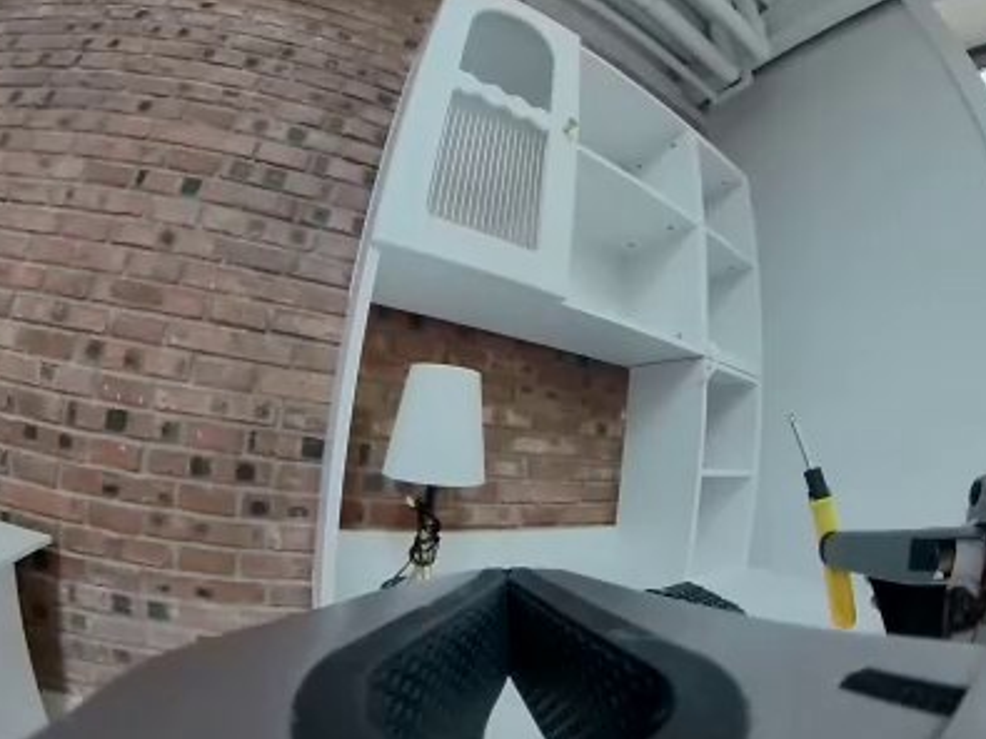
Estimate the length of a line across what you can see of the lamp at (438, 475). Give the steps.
Physical span: about 14.1 cm
Endpoints: (385, 475), (483, 475)
Apparent span = 483 - 385 = 98 px
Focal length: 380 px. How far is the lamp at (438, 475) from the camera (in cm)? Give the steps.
Distance = focal length * physical span / apparent span = 380 * 14.1 / 98 = 54.7 cm
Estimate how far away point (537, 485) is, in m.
0.91
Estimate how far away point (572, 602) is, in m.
0.09
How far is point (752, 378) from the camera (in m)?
0.89
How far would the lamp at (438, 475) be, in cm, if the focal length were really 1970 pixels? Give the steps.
Distance = focal length * physical span / apparent span = 1970 * 14.1 / 98 = 283.4 cm
